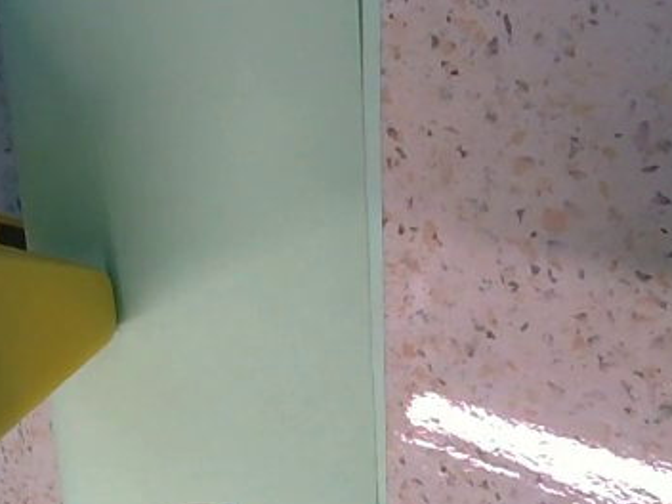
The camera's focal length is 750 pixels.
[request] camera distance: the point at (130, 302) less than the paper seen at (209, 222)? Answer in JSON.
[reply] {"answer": false}
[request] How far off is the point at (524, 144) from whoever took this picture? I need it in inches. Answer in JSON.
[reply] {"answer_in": 4.7}
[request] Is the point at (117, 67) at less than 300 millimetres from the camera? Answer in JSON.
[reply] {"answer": true}
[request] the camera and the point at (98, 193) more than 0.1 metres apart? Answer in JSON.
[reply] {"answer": true}
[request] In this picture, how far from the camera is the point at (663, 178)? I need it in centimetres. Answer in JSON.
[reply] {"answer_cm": 10.5}
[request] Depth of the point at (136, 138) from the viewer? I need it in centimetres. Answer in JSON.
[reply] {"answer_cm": 18.4}
